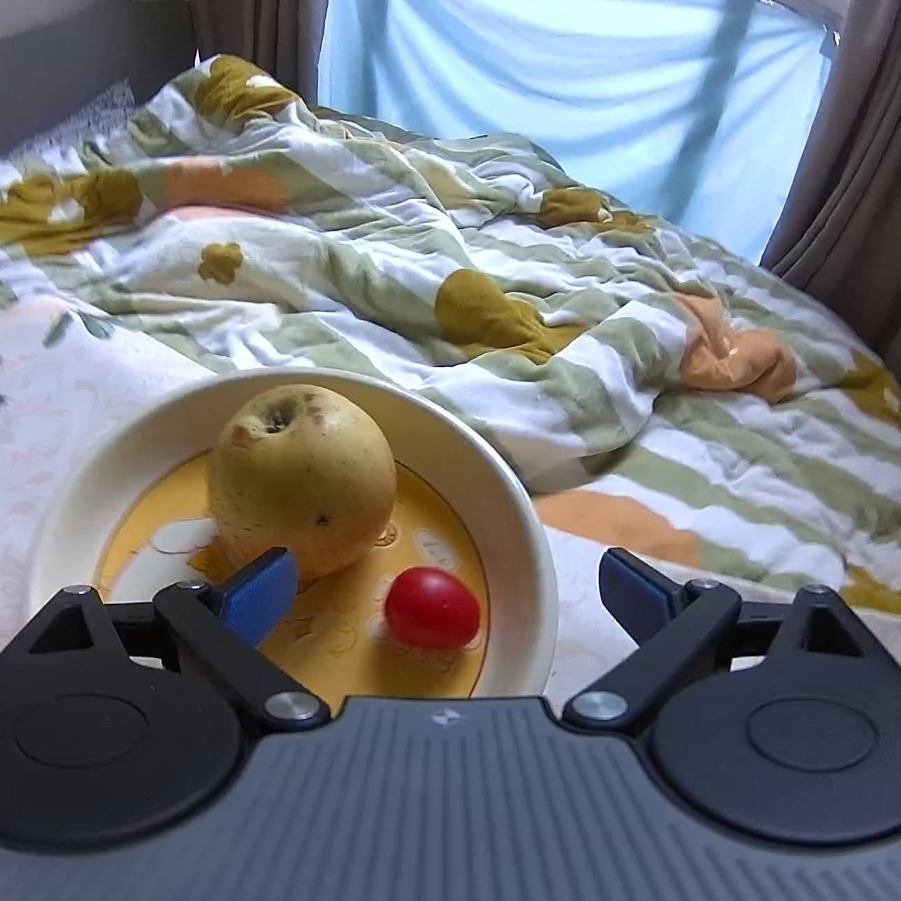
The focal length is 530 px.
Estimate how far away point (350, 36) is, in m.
1.158
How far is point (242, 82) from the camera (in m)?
0.818
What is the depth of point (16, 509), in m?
0.193
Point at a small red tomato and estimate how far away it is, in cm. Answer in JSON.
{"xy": [430, 608], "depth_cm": 17.1}
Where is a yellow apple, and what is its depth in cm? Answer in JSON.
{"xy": [302, 476], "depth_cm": 16.2}
